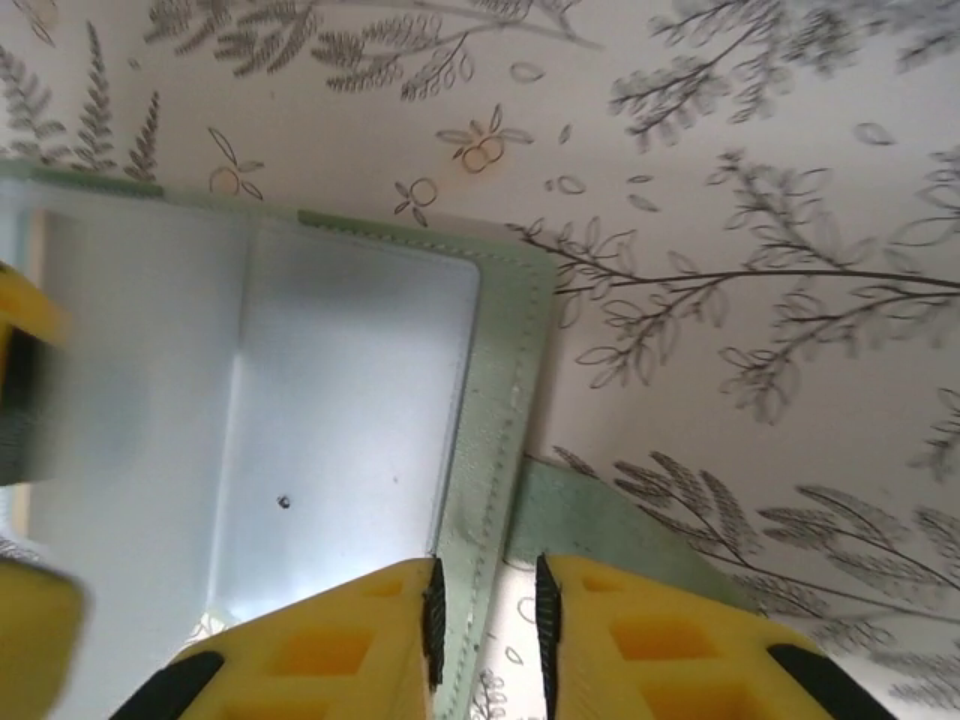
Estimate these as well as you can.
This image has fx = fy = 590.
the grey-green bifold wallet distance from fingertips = 67 millimetres
